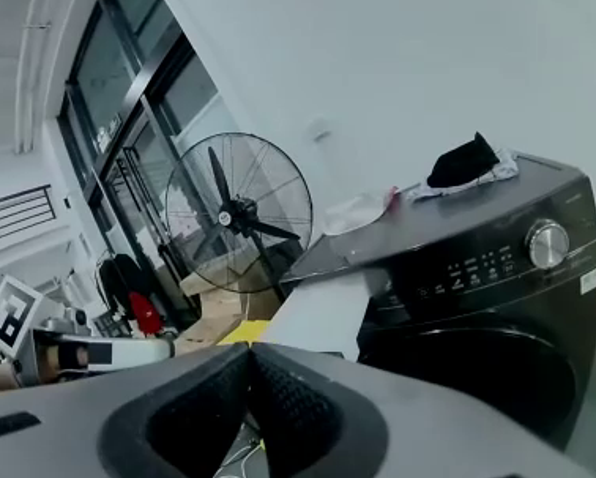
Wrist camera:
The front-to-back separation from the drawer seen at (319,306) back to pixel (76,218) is 2.68 metres.
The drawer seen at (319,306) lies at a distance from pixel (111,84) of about 3.63 metres.
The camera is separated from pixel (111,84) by 2.13 metres.
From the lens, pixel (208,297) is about 1.69 metres away.
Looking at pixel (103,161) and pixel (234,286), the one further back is pixel (103,161).
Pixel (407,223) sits 0.49 metres from the camera.
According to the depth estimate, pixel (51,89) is 2.26 metres from the camera.
